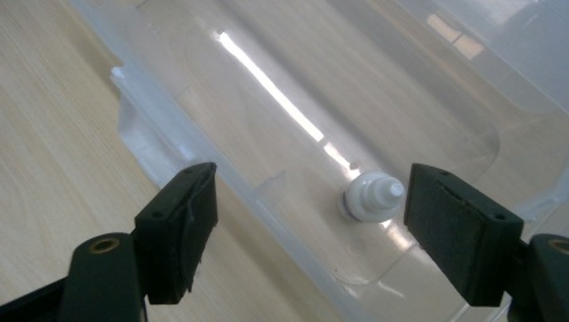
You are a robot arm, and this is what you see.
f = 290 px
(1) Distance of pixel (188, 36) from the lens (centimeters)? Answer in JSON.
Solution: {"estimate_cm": 25.2}
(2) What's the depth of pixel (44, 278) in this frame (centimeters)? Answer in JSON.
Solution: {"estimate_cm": 21.3}
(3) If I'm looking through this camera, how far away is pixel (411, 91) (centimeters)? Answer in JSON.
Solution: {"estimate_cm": 23.9}
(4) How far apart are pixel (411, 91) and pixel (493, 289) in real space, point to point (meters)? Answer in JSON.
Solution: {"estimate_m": 0.199}
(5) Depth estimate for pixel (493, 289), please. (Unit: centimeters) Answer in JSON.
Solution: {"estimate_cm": 6.9}
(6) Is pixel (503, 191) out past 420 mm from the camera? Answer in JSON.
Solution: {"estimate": false}
